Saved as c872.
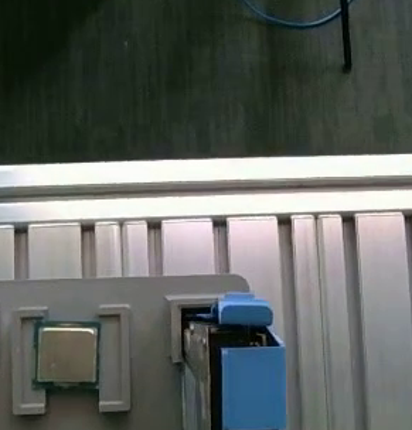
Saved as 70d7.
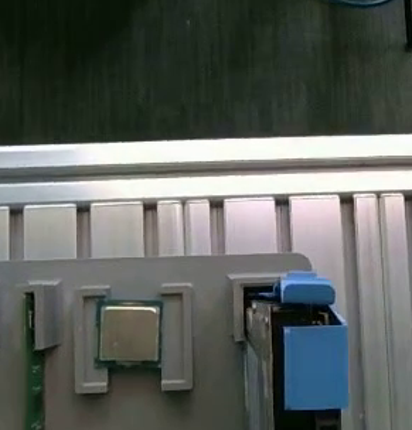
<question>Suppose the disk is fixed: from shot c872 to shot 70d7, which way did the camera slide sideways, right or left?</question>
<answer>left</answer>
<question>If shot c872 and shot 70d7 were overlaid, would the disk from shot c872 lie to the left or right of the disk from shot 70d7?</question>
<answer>left</answer>
